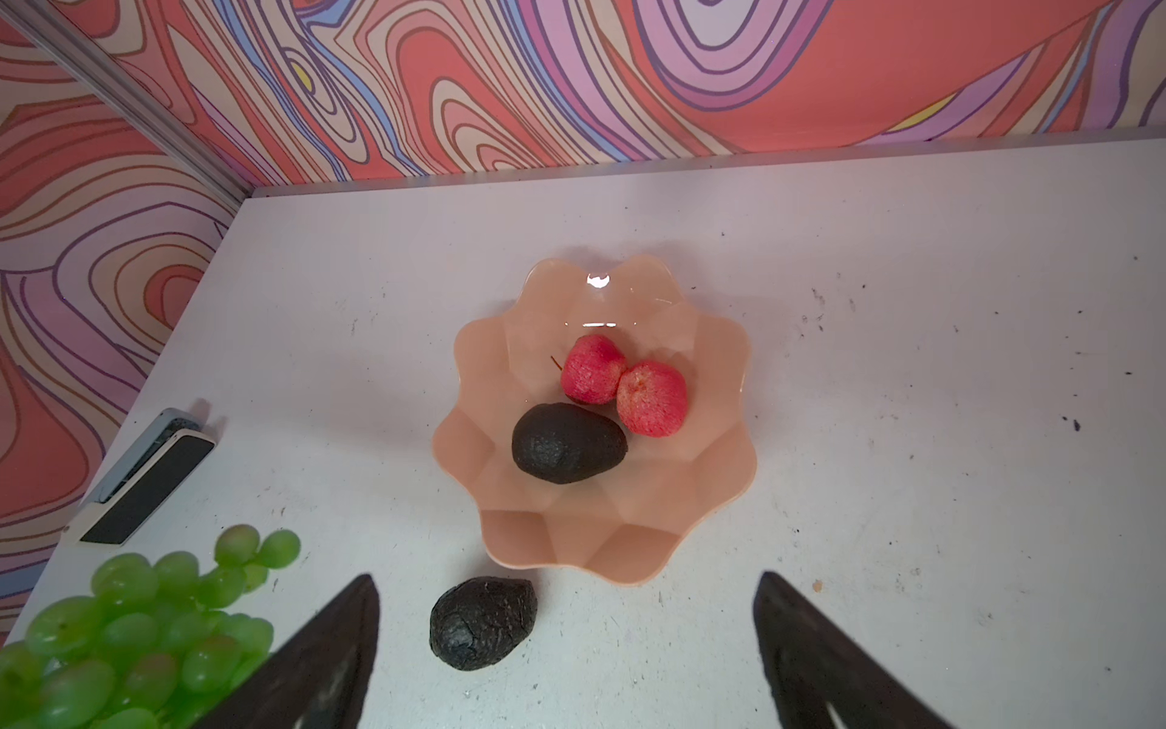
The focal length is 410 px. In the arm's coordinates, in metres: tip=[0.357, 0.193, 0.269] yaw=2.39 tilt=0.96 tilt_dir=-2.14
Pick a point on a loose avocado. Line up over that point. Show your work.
Loose avocado: at (483, 621)
Spot straight below the gripper: (632, 586)
Offset right in the picture ≈ -0.108 m
Offset up in the picture ≈ -0.020 m
Picture right, in the arm's axes = (cos(yaw), sin(yaw)) = (cos(2.39), sin(2.39)) = (-0.731, 0.683)
Picture up, in the arm's axes = (-sin(yaw), cos(yaw)) = (-0.683, -0.731)
Move = offset right * picture right + offset up * picture up = -0.108 * (-0.731, 0.683) + (-0.020) * (-0.683, -0.731) = (0.093, -0.059) m
Target = tip + move = (0.357, 0.193) + (0.093, -0.059) = (0.450, 0.134) m
Length of the move = sqrt(0.093^2 + (-0.059)^2) = 0.110 m
Lined up already (within 0.02 m)? 0.110 >= 0.02, so no
